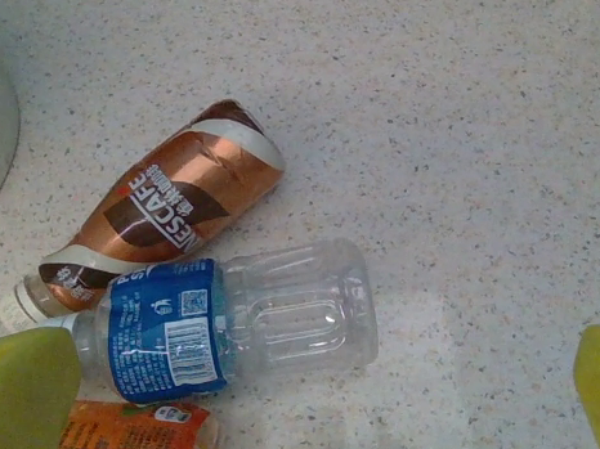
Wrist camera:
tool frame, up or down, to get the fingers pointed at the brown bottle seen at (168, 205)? Down
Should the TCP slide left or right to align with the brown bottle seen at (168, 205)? Left
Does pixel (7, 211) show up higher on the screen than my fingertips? Yes
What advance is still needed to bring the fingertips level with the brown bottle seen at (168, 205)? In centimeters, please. 15.1 cm
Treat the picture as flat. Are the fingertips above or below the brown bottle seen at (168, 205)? Below
